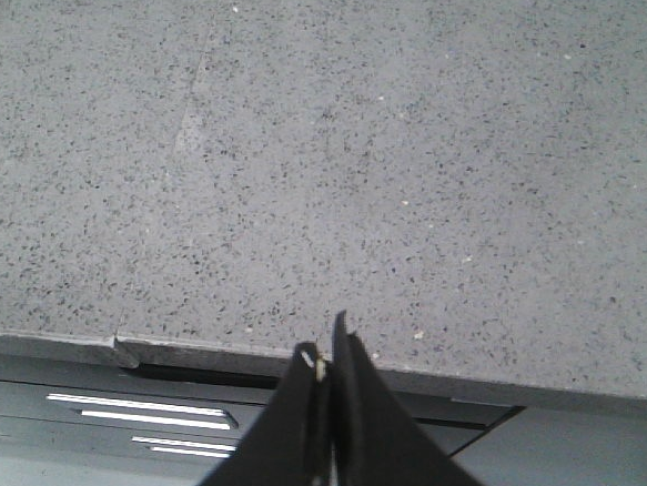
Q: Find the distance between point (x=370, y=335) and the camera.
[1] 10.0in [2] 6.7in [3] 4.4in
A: 1
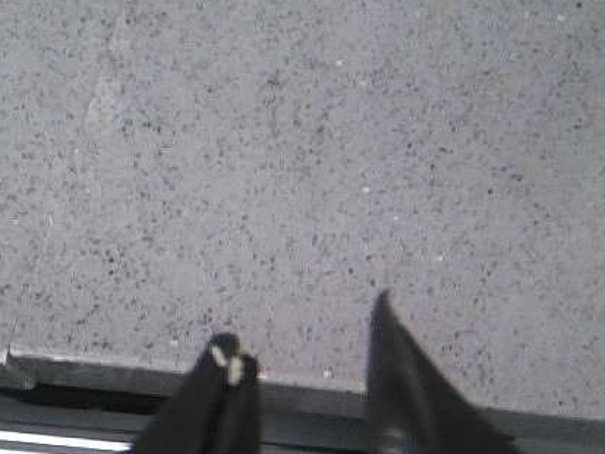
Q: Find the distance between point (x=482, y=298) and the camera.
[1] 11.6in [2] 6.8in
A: 1
